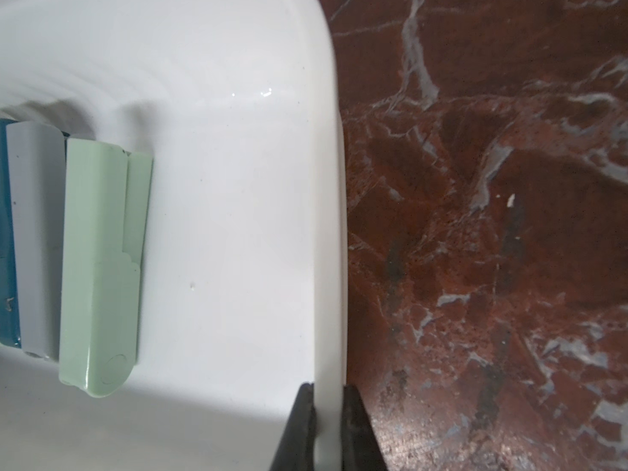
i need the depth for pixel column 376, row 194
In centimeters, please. The z-distance from the camera to pixel column 376, row 194 is 14.6 centimeters.
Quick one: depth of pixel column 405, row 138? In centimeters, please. The depth of pixel column 405, row 138 is 14.0 centimeters.
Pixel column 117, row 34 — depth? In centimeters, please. Measured from the camera, pixel column 117, row 34 is 12.2 centimeters away.
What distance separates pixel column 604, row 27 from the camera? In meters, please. The z-distance from the camera to pixel column 604, row 27 is 0.112 meters.
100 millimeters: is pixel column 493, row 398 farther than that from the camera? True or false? true
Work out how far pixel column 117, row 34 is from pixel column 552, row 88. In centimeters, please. From pixel column 117, row 34 to pixel column 552, row 88 it is 18.6 centimeters.
